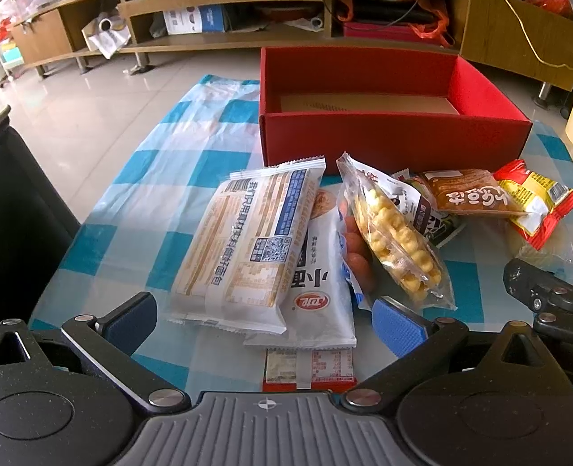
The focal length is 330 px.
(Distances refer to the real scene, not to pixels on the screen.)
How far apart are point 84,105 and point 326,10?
2.981 ft

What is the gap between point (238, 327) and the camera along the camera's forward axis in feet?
0.691

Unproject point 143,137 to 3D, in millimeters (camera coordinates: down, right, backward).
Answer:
(-260, -390, -836)

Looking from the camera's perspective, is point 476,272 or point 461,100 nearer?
point 476,272

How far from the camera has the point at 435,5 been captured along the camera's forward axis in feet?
2.546

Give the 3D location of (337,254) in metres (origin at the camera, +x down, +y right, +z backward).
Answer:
(0.014, 0.035, -0.229)

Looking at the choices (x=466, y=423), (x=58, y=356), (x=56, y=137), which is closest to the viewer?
(x=466, y=423)

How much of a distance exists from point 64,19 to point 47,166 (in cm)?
72.6

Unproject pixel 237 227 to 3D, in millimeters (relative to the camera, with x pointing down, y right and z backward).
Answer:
(-4, -37, -253)

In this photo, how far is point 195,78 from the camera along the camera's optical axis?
3.326 feet

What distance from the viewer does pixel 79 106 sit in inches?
39.78

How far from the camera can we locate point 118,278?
26.2 centimetres

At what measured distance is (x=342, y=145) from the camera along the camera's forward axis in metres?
0.292

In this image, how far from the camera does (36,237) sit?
0.913ft

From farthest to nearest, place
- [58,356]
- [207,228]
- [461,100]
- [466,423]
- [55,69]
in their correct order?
1. [55,69]
2. [461,100]
3. [207,228]
4. [58,356]
5. [466,423]

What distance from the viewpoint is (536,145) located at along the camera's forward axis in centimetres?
35.0

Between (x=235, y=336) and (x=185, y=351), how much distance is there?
0.039 meters

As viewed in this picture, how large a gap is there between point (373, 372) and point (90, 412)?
19.8 centimetres

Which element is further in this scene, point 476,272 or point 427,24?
point 427,24

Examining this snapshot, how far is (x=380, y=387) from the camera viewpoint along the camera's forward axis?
0.209 feet

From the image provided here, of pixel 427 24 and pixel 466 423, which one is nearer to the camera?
pixel 466 423

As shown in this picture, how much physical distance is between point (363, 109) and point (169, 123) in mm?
250

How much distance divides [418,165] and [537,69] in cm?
85.6
